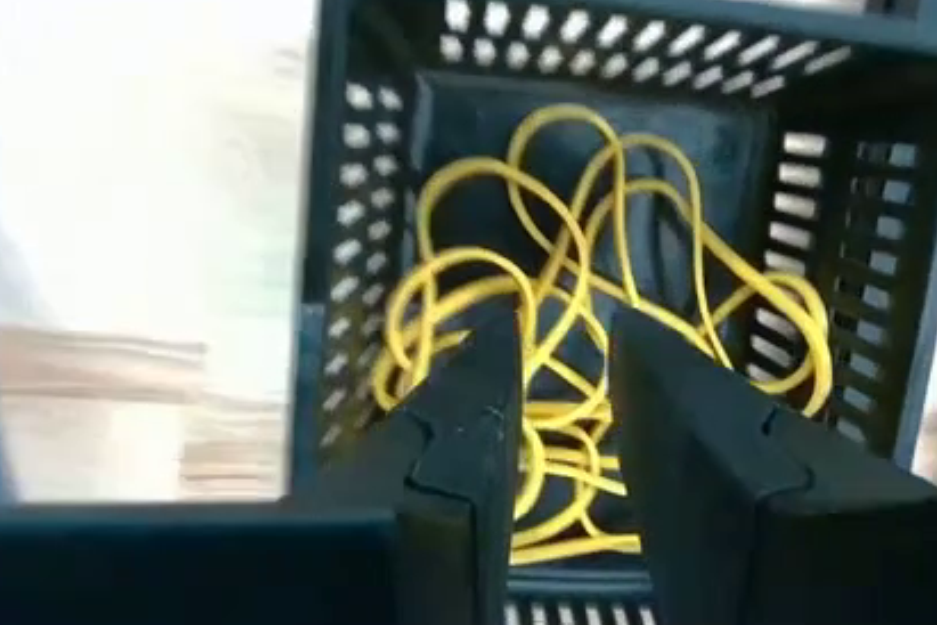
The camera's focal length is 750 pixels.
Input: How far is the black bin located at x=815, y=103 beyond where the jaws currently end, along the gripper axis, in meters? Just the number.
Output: 0.063
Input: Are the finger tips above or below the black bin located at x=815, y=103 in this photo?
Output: below
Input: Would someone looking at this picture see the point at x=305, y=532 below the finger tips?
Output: yes
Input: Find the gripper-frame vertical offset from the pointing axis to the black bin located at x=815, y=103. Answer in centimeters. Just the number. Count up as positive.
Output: 2.4
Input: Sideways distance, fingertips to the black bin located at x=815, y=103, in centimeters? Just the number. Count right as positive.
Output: 5.5
